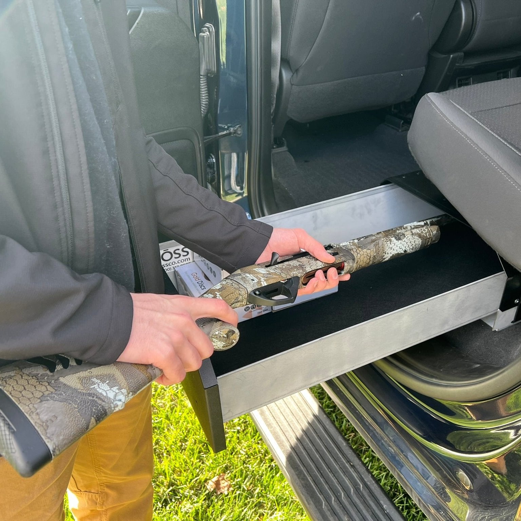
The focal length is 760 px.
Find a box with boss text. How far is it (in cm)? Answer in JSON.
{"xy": [174, 257], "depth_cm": 179.6}
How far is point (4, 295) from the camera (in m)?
1.14
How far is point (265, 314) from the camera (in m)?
1.63
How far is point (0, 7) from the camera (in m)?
1.14
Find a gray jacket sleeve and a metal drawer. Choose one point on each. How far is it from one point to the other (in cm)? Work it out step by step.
Gray jacket sleeve: pixel (203, 215), depth ≈ 154.6 cm
Metal drawer: pixel (351, 312), depth ≈ 161.4 cm
Difference across the image ≈ 37.0 cm
Depth difference = 161.4 - 154.6 = 6.8 cm
Straight-line distance = sqrt(difference across the image^2 + depth difference^2) = sqrt(37.0^2 + 6.8^2) = 37.6 cm
